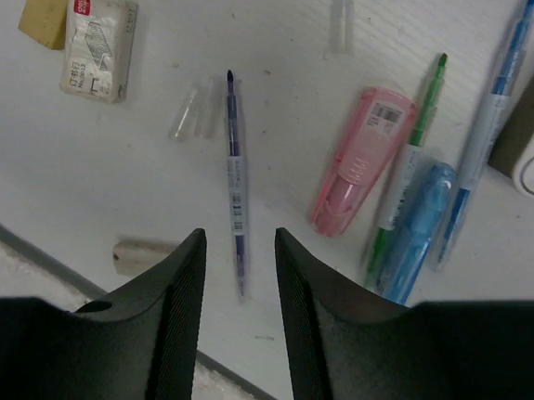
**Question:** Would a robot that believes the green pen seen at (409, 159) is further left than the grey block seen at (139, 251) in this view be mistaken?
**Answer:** Yes.

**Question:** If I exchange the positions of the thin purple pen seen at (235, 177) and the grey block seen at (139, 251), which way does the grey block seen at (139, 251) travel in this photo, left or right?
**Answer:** Right.

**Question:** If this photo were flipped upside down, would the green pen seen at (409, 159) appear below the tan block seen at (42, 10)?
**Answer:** No.

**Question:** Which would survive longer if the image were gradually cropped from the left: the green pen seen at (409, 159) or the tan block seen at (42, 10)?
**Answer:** The green pen.

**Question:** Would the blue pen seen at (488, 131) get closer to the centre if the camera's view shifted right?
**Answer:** Yes.

